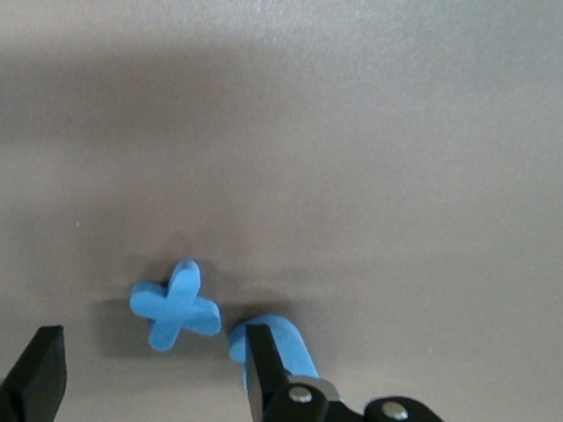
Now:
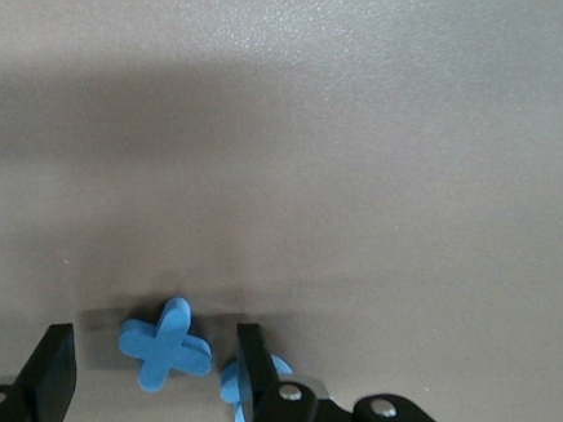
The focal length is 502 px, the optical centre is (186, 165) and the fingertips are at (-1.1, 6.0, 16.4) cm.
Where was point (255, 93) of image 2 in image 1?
[259, 74]
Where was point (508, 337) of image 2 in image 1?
[511, 323]
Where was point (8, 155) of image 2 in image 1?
[10, 137]
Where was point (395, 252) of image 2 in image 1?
[400, 236]
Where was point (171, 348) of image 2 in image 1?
[181, 308]
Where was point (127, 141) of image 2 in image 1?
[131, 121]
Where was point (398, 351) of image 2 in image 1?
[403, 332]
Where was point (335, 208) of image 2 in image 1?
[339, 191]
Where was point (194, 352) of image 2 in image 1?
[204, 312]
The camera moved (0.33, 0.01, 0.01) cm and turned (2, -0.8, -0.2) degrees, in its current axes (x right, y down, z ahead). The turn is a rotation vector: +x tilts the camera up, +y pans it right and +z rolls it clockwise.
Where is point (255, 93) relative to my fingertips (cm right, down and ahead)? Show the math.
Same point in image 1: (259, 74)
Lens distortion: small
With the camera's turn undone = (259, 74) rotated by (-2, 0.8, 0.2) degrees = (266, 92)
Shift in x = 266 - 255 = 11 px
Pixels from centre = 266 - 186 = 80 px
Depth = (focal length · move right - pixels from centre · move ahead) / shift = (502 · 0.33 - 80 · 0.01) / 11 = (165.66 - 0.8) / 11 = 164.86 / 11 = 15.0 cm
Right of the camera = (x - centre x) · depth / focal length = (255 - 186) · 15.0 / 502 = 2.1 cm
Down from the camera = (y - centre y) · depth / focal length = (93 - 165) · 15.0 / 502 = -2.2 cm
From the fingertips = (right, down, depth) - fingertips = (2.1, -2.2, 15.0) - (-1.1, 6.0, 16.4) = (3.2, -8.2, -1.4) cm
Is that point where the fingertips would close? no
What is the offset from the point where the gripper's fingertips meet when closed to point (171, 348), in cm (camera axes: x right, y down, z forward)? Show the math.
Same point in image 1: (181, 308)
Lens distortion: too large to triangulate
Estimated depth ≈ 15.3 cm
Right of the camera = (x - centre x) · depth / focal length = (171 - 186) · 15.3 / 502 = -0.5 cm
Down from the camera = (y - centre y) · depth / focal length = (348 - 165) · 15.3 / 502 = 5.6 cm
From the fingertips = (right, down, depth) - fingertips = (-0.5, 5.6, 15.3) - (-1.1, 6.0, 16.4) = (0.6, -0.4, -1.1) cm
Is that point where the fingertips would close? yes
